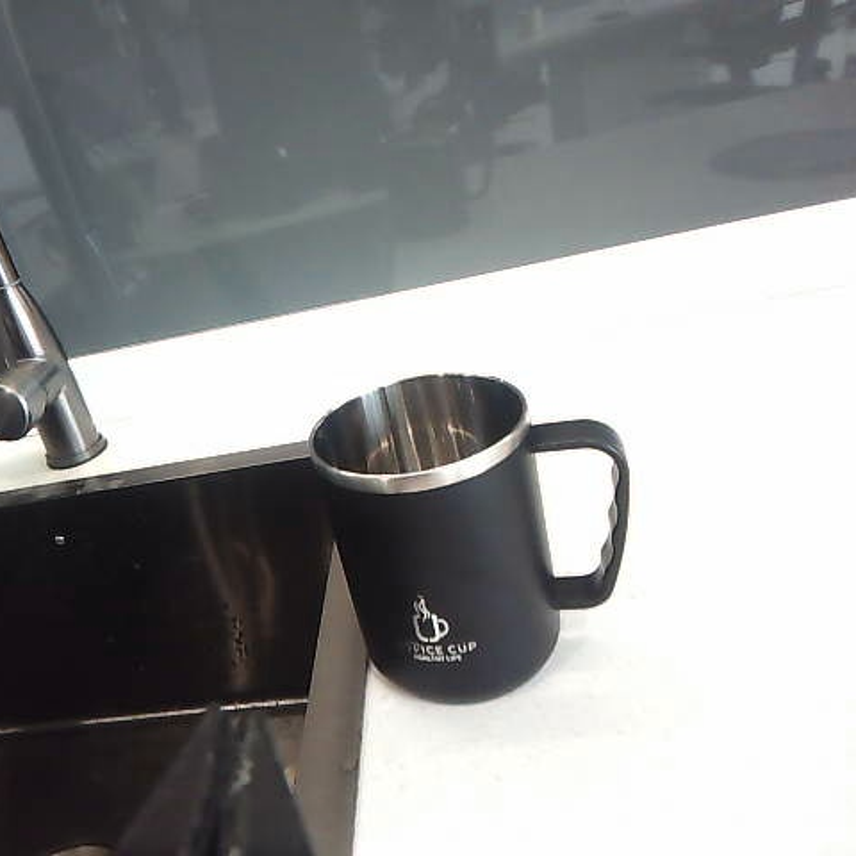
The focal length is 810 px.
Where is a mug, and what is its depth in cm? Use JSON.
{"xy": [448, 642], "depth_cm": 30.1}
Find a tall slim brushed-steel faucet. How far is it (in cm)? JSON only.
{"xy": [36, 391], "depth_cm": 56.4}
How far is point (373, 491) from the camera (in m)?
0.277
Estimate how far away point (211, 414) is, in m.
0.645
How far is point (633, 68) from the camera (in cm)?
53.8
